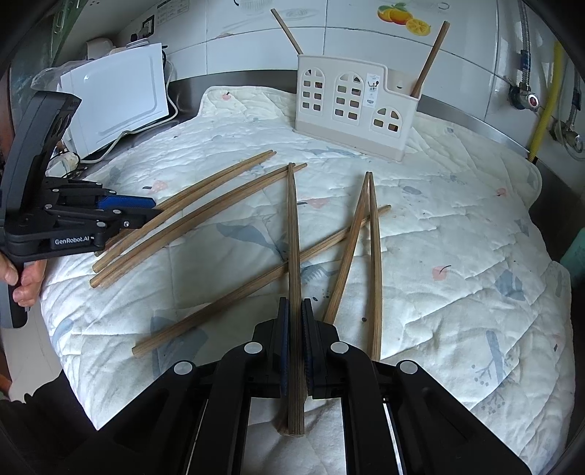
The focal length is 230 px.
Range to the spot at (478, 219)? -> 207 mm.
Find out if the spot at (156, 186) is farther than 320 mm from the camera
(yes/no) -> No.
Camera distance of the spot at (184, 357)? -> 101 mm.
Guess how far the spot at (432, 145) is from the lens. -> 309 mm.
